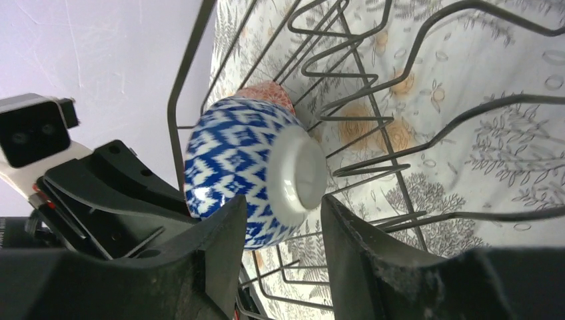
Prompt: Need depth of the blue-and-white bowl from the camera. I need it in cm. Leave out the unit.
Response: 15

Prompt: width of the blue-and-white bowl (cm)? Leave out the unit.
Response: 8

